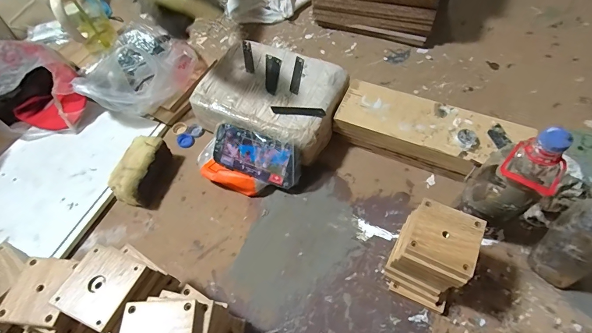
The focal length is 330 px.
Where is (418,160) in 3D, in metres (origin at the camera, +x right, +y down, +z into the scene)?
(0.229, -0.012, 0.625)

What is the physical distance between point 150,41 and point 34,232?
0.46 metres

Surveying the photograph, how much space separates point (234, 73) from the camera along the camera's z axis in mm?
672

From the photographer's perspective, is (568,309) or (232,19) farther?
(232,19)

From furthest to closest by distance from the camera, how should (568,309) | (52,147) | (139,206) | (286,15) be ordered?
(286,15) → (52,147) → (139,206) → (568,309)

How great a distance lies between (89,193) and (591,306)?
87.4cm

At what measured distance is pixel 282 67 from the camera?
0.68m

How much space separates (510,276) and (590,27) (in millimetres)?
649

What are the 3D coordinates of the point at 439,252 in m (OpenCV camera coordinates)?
(0.183, 0.110, 0.427)

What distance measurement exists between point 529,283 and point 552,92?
429mm

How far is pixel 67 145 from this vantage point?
70.2 centimetres

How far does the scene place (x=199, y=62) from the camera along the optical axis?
0.79 metres

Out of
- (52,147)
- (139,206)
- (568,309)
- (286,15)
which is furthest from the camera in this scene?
(286,15)

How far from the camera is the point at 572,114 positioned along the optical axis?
68.6 cm

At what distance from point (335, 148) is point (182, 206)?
0.32 m

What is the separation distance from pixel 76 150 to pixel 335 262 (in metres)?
0.57

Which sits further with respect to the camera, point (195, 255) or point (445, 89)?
point (445, 89)

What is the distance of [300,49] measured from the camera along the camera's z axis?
840 mm

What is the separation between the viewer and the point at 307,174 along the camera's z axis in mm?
653

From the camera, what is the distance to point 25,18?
102.5cm

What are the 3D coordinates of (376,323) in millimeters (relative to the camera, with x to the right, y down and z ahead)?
(123, 238, 509)

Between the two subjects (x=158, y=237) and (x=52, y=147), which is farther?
(x=52, y=147)

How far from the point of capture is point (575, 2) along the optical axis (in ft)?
2.72
